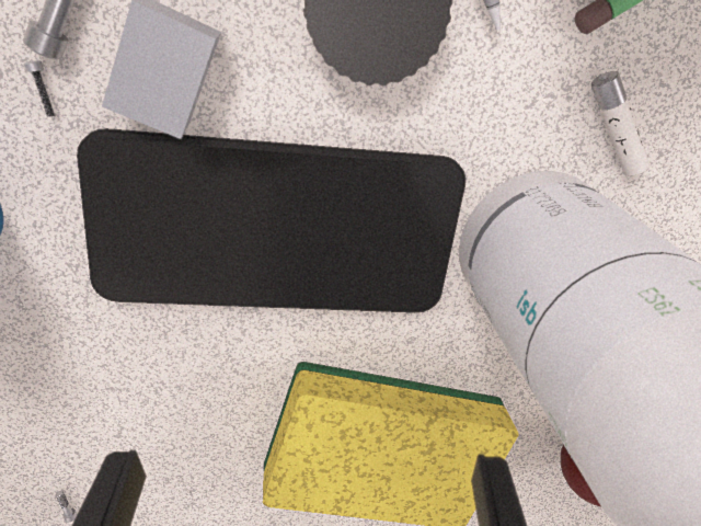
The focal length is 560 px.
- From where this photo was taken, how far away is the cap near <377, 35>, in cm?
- 19.0 centimeters
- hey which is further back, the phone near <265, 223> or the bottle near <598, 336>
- the phone
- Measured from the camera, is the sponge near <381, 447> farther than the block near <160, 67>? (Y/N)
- Y
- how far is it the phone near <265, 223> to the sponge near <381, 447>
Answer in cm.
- 12.2 centimeters
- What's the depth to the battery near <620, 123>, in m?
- 0.225 meters
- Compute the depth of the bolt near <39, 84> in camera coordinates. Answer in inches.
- 7.9 inches
